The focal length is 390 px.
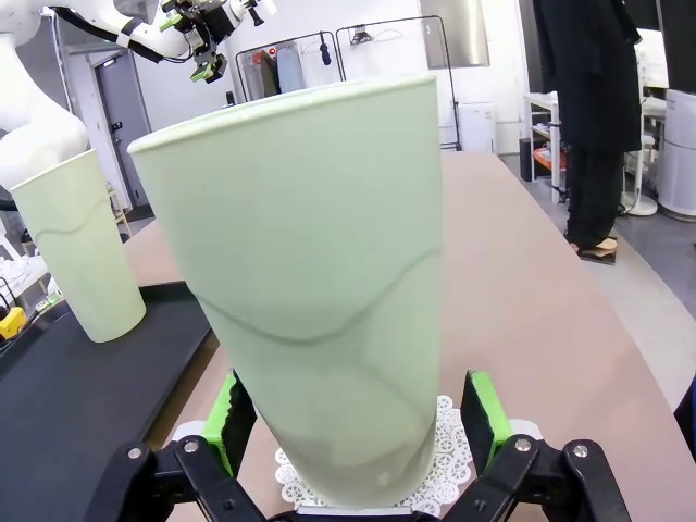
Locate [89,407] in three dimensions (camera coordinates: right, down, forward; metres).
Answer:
(-0.184, 0.095, 0.221)

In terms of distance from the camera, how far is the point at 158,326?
1.007 ft

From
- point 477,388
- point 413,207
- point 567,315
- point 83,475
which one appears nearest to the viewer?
point 413,207

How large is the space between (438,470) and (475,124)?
12.335ft

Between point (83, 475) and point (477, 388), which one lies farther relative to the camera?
point (83, 475)

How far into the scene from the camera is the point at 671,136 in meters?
1.807

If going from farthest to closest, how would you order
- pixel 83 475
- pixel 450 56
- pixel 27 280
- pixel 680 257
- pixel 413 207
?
1. pixel 450 56
2. pixel 680 257
3. pixel 27 280
4. pixel 83 475
5. pixel 413 207

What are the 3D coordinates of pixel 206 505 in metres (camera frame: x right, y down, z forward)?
(-0.032, 0.051, 0.071)

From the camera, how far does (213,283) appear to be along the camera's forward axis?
8.0cm

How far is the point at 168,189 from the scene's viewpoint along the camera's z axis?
68 millimetres

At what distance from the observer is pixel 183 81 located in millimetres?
3523

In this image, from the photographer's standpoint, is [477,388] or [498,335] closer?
[477,388]

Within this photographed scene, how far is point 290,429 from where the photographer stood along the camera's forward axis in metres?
0.108

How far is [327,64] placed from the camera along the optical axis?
3.338 metres

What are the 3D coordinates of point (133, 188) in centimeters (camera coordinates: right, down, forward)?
(-286.9, -108.3, 453.3)

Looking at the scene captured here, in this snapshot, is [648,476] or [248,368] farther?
[648,476]

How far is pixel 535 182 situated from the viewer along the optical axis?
2.836m

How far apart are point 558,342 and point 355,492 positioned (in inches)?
6.15

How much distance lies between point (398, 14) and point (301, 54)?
998 millimetres

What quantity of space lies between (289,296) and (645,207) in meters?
2.882

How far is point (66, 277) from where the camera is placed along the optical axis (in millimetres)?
264

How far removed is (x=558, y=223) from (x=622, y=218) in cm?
50.3

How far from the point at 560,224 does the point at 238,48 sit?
3337 millimetres
